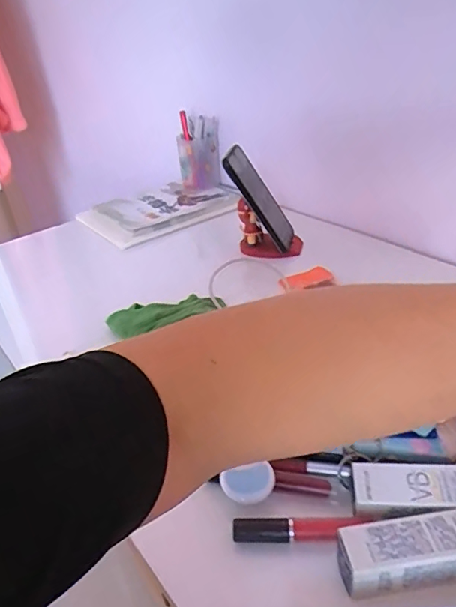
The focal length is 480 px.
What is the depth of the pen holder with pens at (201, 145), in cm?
96.6
